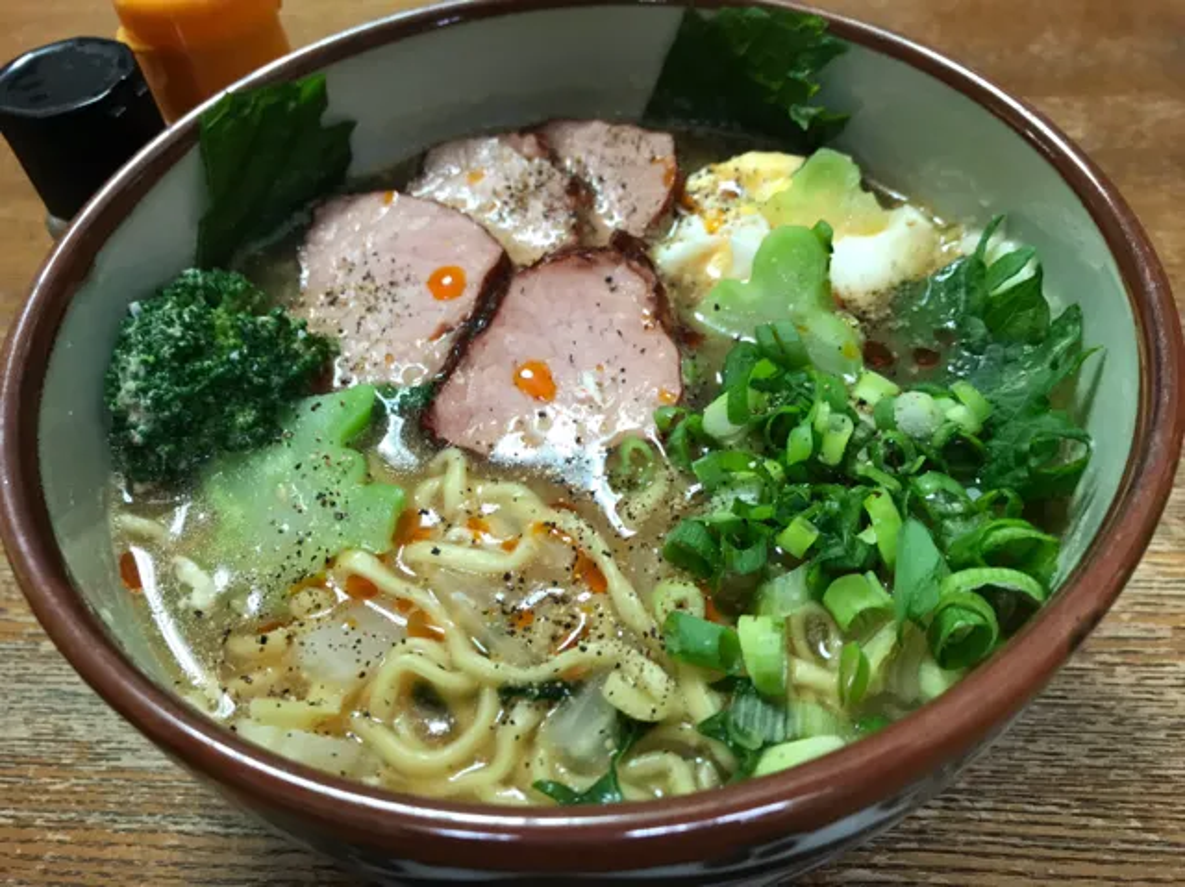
1. check: width of the broccoli floret < 2 centimetres?
no
2. What is the distance between the camera and the sliced chashu pork located at 563,363? (Unit: cm) Don't use digits.
thirty-two centimetres
3. The sliced chashu pork located at 563,363 width? (Unit: cm) Don't use digits.
five centimetres
4. What would you say the width of the green vegetable slice located at 299,497 is? (Unit: cm) Don't use digits.
three centimetres
